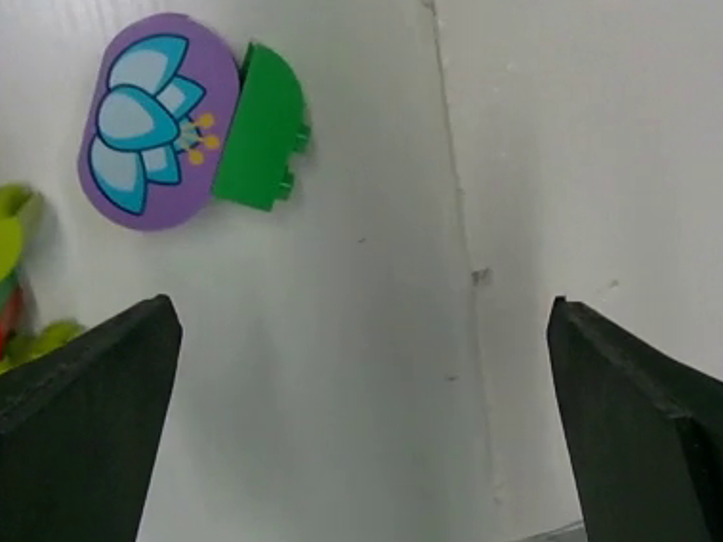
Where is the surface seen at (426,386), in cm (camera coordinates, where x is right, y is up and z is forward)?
(2.6, -4.5, 29.6)

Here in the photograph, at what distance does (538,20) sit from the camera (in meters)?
0.249

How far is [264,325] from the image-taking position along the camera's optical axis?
275 mm

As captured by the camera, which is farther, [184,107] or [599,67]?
[599,67]

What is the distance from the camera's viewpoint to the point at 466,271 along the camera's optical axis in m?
0.282

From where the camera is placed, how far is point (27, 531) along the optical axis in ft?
0.311

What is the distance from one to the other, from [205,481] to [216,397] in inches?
1.42

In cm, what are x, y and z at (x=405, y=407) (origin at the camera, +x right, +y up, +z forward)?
(1.7, -5.3, 29.8)

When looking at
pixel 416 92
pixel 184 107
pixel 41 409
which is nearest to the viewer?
pixel 41 409

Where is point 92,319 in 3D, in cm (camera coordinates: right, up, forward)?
(-9.2, -1.6, 26.2)

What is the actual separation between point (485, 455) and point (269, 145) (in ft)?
0.541

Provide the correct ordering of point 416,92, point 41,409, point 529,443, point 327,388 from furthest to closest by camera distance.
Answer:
point 529,443 → point 327,388 → point 416,92 → point 41,409

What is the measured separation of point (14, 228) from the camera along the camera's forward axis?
0.217 m

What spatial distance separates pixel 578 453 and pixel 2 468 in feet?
0.291

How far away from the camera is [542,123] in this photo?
0.262m

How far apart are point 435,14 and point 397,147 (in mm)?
47

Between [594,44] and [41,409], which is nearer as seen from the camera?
[41,409]

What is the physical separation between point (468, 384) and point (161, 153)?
0.499ft

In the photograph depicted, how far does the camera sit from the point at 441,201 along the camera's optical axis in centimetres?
27.0

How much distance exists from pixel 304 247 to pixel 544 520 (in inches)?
6.41

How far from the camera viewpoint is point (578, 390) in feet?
0.432

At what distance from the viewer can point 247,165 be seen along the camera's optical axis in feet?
0.733
